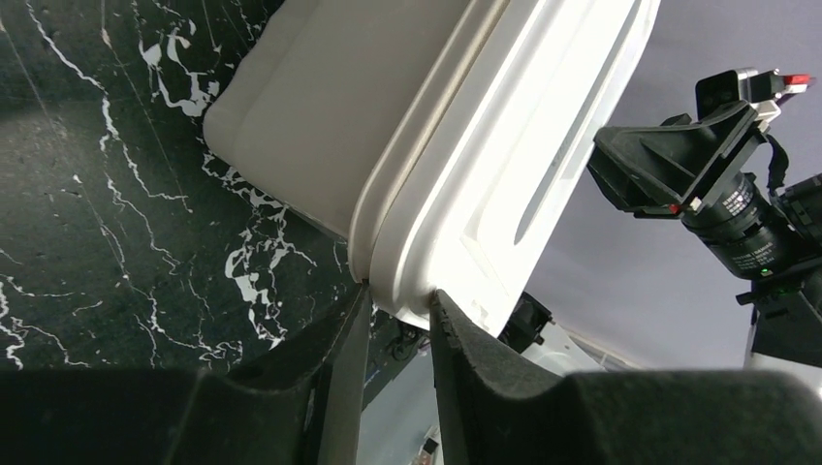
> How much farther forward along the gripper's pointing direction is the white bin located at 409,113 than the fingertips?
Approx. 3.7 centimetres
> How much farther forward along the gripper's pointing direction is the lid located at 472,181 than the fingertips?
Approx. 1.9 centimetres
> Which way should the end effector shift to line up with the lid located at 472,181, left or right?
Right
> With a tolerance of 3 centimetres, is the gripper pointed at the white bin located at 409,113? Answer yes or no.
No
